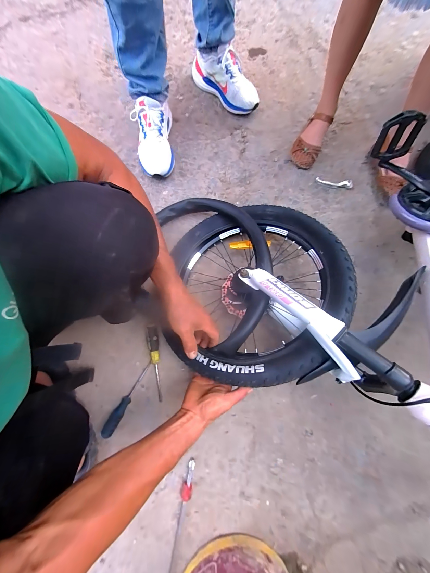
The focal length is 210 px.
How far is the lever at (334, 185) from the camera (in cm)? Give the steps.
Edges: (316, 181), (353, 185)
True span parallel to the image plane ≈ 11.6 cm
Span in pixels = √((353 − 316)² + (185 − 181)²) = 37 px
Distance = focal length × true span ÷ span in pixels = 210 × 11.6 ÷ 37 = 65.8 cm
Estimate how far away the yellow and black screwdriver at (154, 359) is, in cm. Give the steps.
Edges: (155, 325), (159, 401)
True span parallel to the image plane ≈ 19.4 cm
Span in pixels = √((159 − 155)² + (401 − 325)²) = 76 px
Distance = focal length × true span ÷ span in pixels = 210 × 19.4 ÷ 76 = 53.6 cm
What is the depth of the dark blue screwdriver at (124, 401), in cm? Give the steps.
Edges: (150, 360), (103, 438)
True span parallel to the image plane ≈ 22.8 cm
Span in pixels = √((150 − 103)² + (438 − 360)²) = 91 px
Distance = focal length × true span ÷ span in pixels = 210 × 22.8 ÷ 91 = 52.6 cm
